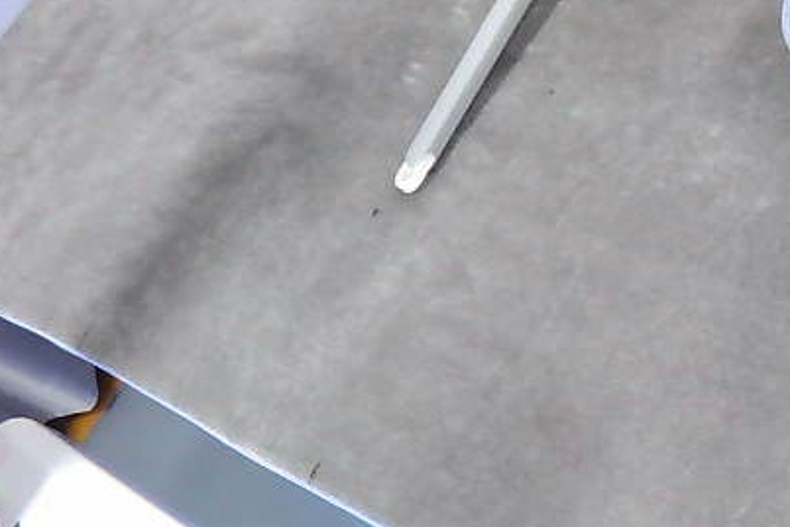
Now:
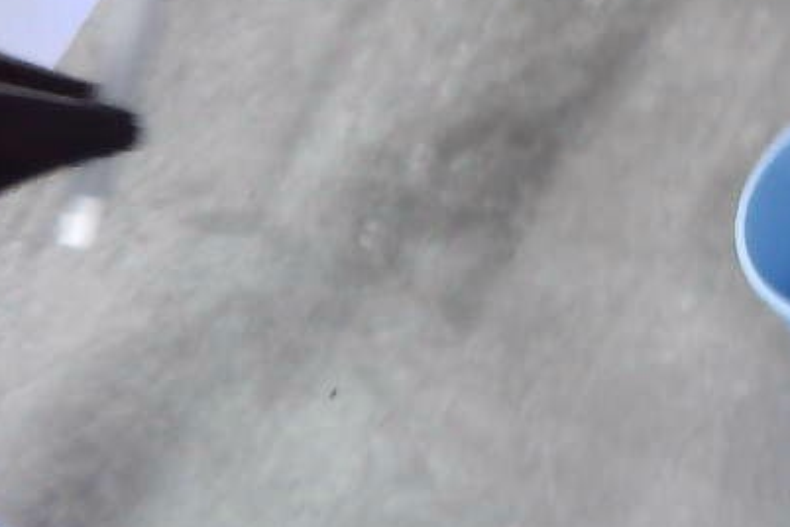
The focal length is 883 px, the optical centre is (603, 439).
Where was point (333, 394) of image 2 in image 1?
[375, 213]
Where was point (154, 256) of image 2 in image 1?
[198, 92]
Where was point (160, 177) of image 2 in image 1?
[204, 22]
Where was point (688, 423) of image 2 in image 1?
[712, 233]
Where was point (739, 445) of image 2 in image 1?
[758, 250]
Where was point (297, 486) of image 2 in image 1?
[341, 292]
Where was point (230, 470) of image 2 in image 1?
[275, 279]
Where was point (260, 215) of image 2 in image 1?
[305, 56]
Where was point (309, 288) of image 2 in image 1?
[353, 120]
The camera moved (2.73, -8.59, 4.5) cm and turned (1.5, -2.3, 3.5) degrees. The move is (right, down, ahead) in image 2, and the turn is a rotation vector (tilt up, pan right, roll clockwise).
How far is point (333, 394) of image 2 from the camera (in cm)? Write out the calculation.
In image 1: (375, 213)
Lens distortion: small
With the camera's turn undone = (375, 213) rotated by (-1.5, 2.3, -3.5) degrees = (401, 253)
Disparity in y = 253 - 394 = -141 px
Pixels from centre = 253 - 439 = -186 px
Depth = (focal length · move down - pixels from centre · move ahead) / disparity = (883 · (-8.59) - (-186) · 4.5) / (-141) = (-7584.97 - (-837)) / (-141) = -6747.97 / (-141) = 47.9 cm
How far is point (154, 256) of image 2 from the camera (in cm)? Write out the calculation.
In image 1: (198, 92)
Lens distortion: small
With the camera's turn undone = (198, 92) rotated by (-1.5, 2.3, -3.5) degrees = (225, 148)
Disparity in y = 148 - 256 = -108 px
Pixels from centre = 148 - 439 = -291 px
Depth = (focal length · move down - pixels from centre · move ahead) / disparity = (883 · (-8.59) - (-291) · 4.5) / (-108) = (-7584.97 - (-1309.5)) / (-108) = -6275.47 / (-108) = 58.1 cm
